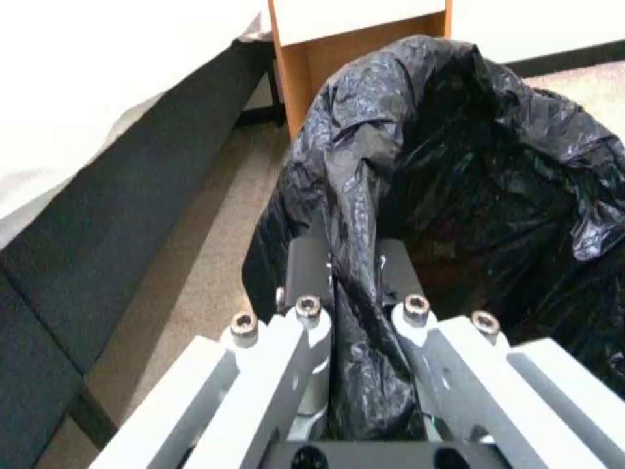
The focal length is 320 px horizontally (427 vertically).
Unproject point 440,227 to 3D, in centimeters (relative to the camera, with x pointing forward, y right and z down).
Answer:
(19.6, 7.9, -0.3)

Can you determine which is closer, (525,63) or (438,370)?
(438,370)

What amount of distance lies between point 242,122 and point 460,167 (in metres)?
1.15

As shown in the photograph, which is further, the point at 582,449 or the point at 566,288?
the point at 566,288

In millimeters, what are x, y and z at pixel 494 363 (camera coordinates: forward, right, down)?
(77, 45, 24)

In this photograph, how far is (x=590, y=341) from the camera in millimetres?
183

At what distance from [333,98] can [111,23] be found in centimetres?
28.2

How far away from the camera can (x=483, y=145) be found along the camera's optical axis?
17.6cm

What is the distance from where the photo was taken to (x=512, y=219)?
7.45 inches

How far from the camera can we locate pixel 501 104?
16.2cm

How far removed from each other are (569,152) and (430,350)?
137mm

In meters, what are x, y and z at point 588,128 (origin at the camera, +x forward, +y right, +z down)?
(0.168, 0.147, -0.042)

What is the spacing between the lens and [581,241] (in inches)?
6.89

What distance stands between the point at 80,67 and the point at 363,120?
0.28 m

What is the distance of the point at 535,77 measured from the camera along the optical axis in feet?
3.37

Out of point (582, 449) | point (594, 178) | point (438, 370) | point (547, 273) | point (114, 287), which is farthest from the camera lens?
point (114, 287)

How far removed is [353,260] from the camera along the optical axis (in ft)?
0.35

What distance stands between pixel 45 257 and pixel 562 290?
16.02 inches

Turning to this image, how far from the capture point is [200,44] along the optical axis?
1.522ft

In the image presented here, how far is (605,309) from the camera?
176mm

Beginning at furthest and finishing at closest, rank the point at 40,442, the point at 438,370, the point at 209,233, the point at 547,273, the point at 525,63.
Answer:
1. the point at 525,63
2. the point at 209,233
3. the point at 40,442
4. the point at 547,273
5. the point at 438,370

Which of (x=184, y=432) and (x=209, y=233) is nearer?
(x=184, y=432)

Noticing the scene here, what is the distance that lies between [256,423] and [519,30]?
1.23 meters
